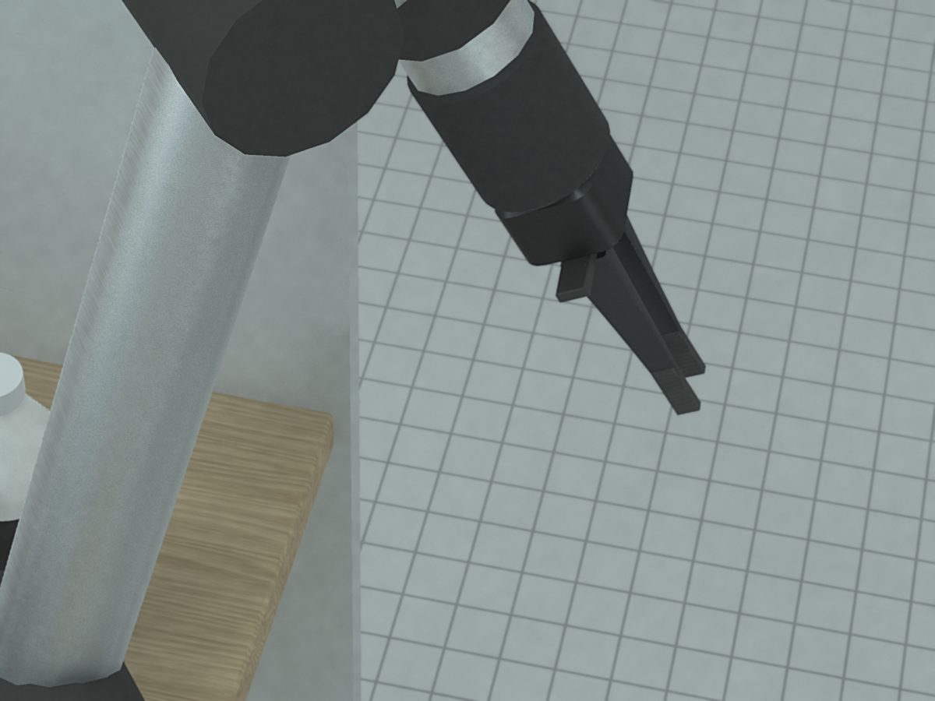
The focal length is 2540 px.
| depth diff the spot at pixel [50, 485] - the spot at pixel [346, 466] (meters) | -0.40 |
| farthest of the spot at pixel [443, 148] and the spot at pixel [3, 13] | spot at pixel [443, 148] |
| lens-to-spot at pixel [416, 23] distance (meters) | 1.03 |
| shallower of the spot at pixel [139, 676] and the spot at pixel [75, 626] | spot at pixel [75, 626] |
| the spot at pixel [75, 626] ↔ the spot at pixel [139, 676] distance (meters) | 0.21 |
